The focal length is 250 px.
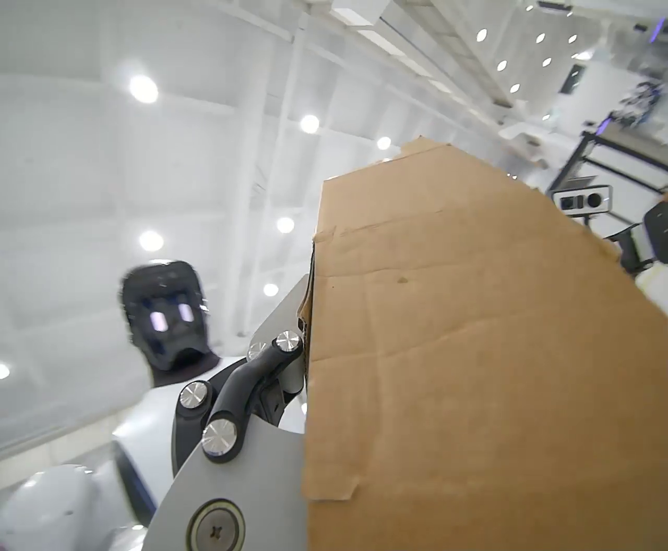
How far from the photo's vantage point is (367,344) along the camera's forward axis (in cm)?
6.4

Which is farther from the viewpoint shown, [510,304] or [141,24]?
[141,24]

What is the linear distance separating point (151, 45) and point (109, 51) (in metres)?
0.345

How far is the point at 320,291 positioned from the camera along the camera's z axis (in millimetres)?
78

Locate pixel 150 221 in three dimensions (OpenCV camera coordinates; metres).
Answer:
(-1.908, -0.581, 2.859)

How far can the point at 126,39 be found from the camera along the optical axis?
1.997 m

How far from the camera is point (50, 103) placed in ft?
6.333

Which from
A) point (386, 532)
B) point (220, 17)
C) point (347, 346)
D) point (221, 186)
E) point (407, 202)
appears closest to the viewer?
point (386, 532)

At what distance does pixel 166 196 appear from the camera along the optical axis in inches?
110.88

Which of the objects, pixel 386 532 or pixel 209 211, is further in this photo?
pixel 209 211

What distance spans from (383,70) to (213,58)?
7.754ft

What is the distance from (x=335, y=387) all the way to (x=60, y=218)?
347.9 centimetres

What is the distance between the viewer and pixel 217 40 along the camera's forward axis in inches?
91.76

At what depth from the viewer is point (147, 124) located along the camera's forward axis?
7.888 ft

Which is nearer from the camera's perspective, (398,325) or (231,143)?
(398,325)

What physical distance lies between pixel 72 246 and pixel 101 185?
2.376ft

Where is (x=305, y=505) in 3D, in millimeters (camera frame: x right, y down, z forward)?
(-2, 47, 49)

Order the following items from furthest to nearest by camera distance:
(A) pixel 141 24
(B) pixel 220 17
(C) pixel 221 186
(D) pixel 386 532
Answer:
1. (C) pixel 221 186
2. (B) pixel 220 17
3. (A) pixel 141 24
4. (D) pixel 386 532

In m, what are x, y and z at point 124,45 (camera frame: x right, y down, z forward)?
(-1.663, -1.980, 2.013)

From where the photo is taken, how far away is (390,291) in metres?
0.073

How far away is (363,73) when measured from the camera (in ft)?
10.746

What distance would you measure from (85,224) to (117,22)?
187.5cm

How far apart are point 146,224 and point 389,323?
3.447 metres
